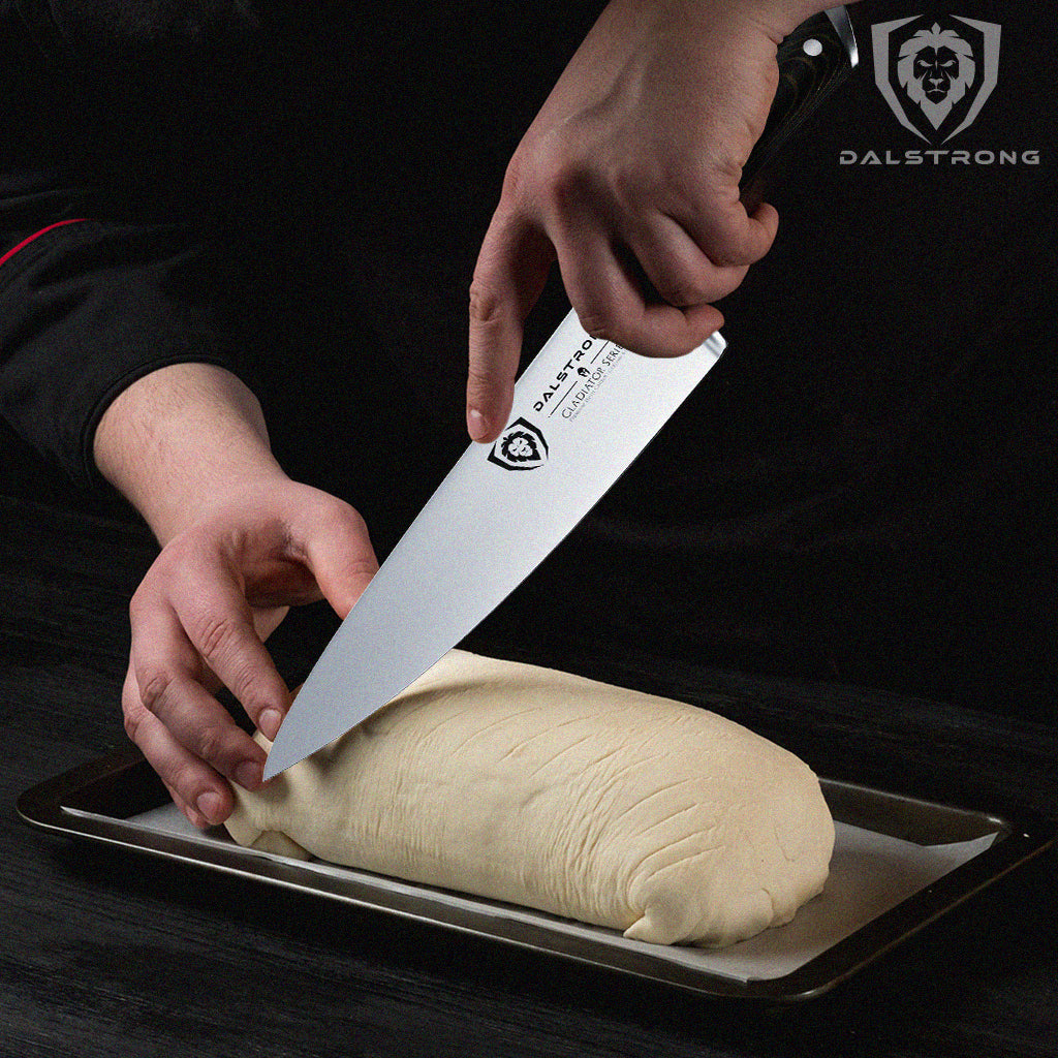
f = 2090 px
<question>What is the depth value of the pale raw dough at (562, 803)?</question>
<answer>77.3 cm</answer>
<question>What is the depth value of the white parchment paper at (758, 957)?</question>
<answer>72.9 cm</answer>
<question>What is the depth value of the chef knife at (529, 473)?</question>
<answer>78.4 cm</answer>
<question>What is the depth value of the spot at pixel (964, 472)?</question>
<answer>98.0 cm</answer>
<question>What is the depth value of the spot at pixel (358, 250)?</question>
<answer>107.2 cm</answer>
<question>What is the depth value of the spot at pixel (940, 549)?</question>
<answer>99.0 cm</answer>
